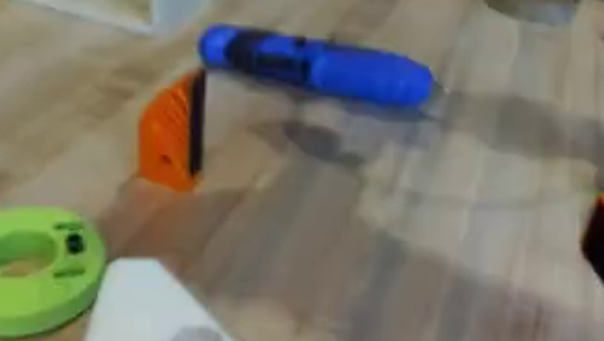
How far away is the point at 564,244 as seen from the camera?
1.487 feet

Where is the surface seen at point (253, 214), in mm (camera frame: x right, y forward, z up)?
(-32, 441, -29)

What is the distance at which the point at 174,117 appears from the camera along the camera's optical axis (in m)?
0.434

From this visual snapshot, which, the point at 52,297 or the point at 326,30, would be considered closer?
the point at 52,297

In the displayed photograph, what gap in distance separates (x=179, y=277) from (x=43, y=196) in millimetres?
118

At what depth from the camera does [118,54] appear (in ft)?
2.045

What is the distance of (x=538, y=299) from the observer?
1.326ft

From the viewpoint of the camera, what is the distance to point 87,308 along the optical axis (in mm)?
351

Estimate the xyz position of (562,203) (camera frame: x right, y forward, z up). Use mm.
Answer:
(188, 494, -24)

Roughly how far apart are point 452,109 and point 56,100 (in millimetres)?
338

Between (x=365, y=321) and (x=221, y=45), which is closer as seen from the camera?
(x=365, y=321)

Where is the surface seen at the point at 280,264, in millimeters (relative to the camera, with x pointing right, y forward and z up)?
(-13, 404, -57)

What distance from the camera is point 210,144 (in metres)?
0.507

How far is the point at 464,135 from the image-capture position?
0.562 metres

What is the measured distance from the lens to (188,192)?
0.453 metres

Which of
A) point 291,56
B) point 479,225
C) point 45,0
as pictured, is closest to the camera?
point 479,225

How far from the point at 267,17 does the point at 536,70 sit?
0.287 m

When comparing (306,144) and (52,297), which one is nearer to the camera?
(52,297)

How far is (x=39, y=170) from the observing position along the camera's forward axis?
45.6cm

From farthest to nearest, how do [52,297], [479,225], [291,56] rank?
[291,56] > [479,225] > [52,297]

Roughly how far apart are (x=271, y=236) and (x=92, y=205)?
4.64 inches

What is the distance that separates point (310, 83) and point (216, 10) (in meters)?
0.215

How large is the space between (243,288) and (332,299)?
0.051 metres
